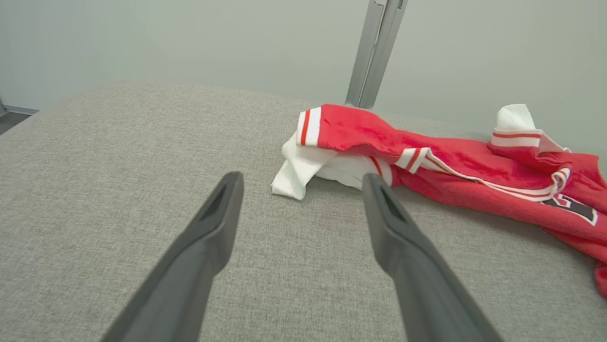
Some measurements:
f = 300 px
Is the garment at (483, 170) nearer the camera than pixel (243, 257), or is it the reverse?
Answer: Pixel (243, 257)
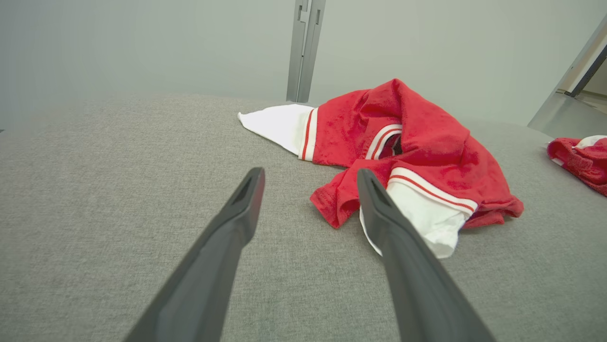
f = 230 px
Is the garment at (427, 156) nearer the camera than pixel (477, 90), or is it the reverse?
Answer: The garment at (427, 156)
